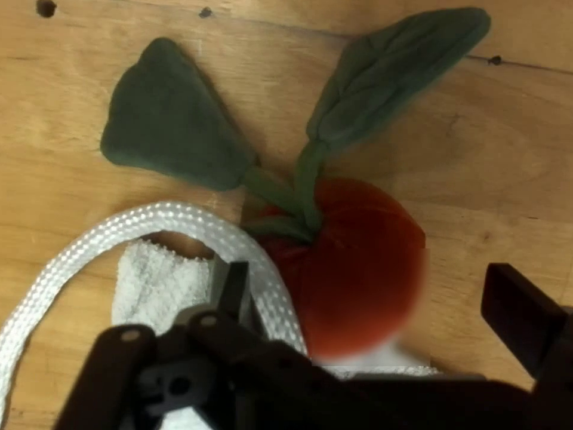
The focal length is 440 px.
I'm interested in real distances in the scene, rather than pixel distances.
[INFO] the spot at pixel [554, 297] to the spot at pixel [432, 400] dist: 0.20 m.
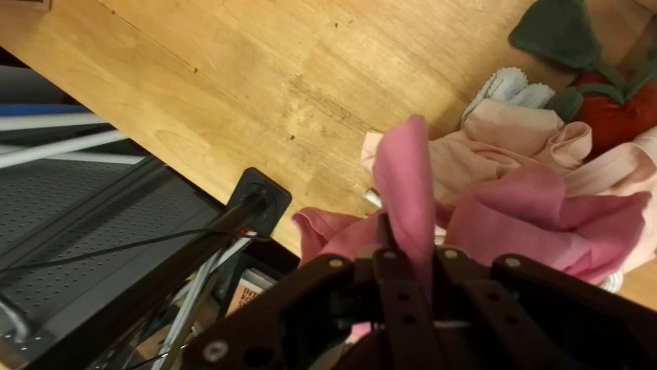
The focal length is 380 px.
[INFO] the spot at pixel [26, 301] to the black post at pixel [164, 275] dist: 0.74 m.
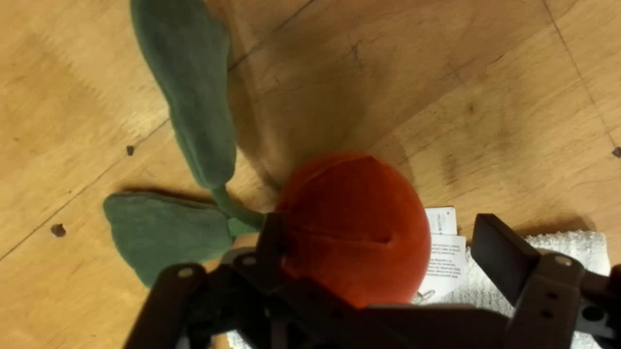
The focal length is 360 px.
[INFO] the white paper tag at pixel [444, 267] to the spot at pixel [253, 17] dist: 0.17 m.
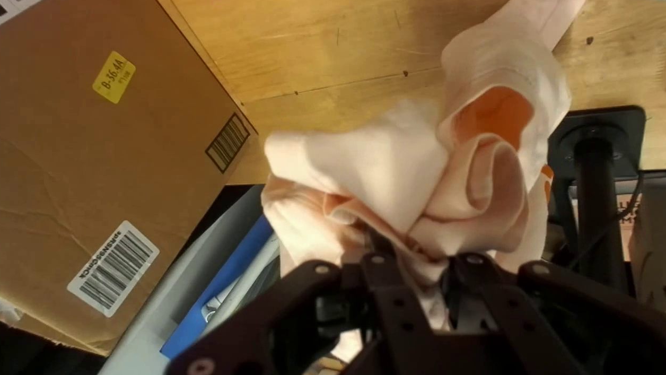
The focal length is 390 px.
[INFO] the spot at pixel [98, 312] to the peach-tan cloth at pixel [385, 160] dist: 0.34 m.
